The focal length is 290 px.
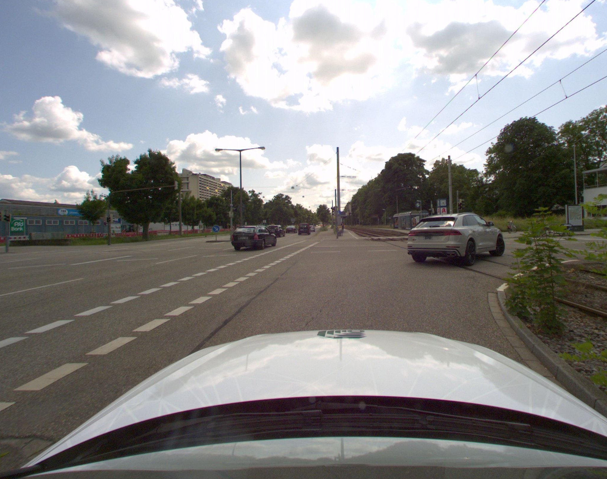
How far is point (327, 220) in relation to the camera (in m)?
72.2

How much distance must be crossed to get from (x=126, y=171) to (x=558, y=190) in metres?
60.8

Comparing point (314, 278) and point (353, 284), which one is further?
point (314, 278)

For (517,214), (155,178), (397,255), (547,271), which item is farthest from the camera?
(517,214)

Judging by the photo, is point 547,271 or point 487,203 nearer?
point 547,271

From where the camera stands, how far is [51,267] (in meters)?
11.9

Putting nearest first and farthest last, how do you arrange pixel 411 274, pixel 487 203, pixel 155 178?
1. pixel 411 274
2. pixel 155 178
3. pixel 487 203

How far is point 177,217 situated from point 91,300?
57827 mm

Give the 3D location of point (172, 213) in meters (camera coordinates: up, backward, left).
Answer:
(5.08, -59.79, 25.11)

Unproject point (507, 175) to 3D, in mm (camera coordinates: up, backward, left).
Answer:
(10775, -45413, -35245)

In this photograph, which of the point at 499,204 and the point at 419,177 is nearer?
the point at 499,204

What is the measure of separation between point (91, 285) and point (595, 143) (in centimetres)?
6473

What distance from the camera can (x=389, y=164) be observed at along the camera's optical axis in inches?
2754

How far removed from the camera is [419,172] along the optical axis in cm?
7260

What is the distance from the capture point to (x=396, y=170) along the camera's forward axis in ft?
223

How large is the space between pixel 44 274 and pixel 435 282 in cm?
1179

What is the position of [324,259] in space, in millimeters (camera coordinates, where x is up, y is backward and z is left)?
(-801, -11567, -902)

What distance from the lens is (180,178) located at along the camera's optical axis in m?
42.6

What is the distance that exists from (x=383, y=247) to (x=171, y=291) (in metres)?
12.0

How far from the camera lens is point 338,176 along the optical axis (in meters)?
34.5

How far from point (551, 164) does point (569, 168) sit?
3.52 metres

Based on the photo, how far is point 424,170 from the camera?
68.3 metres

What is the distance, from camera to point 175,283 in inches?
312
